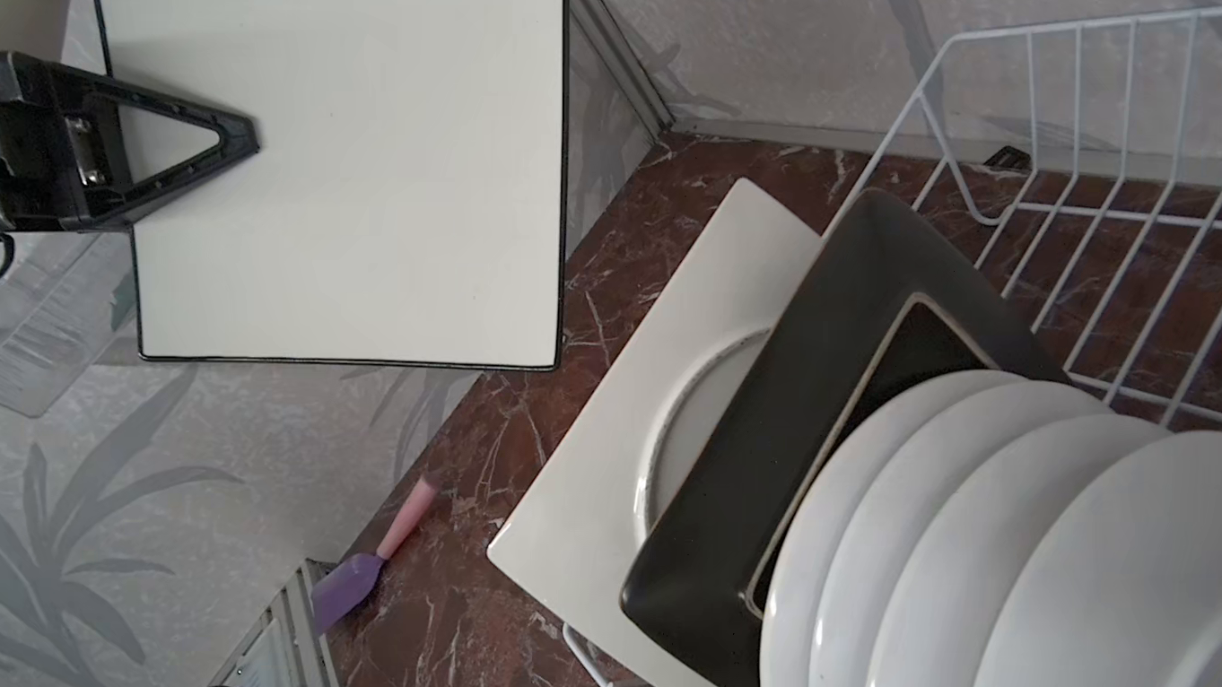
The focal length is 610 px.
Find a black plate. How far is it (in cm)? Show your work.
Location: (893, 317)
Edges: (644, 630), (978, 273)
Size in the image = sqrt((978 - 644)^2 + (630 - 273)^2) = 489 px
Actual size: about 19.9 cm
Depth = focal length * actual size / size in the image = 610 * 19.9 / 489 = 24.8 cm
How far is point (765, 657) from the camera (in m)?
0.23
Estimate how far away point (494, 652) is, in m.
0.53
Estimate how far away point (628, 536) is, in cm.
27.7
